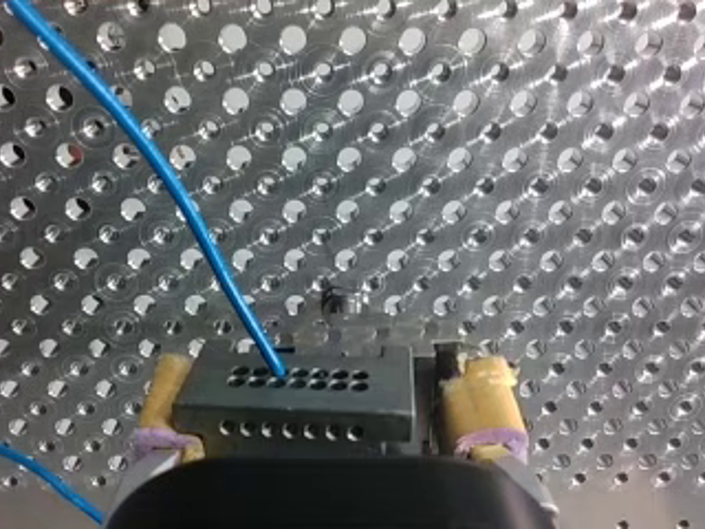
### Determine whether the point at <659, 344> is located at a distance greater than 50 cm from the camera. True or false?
false

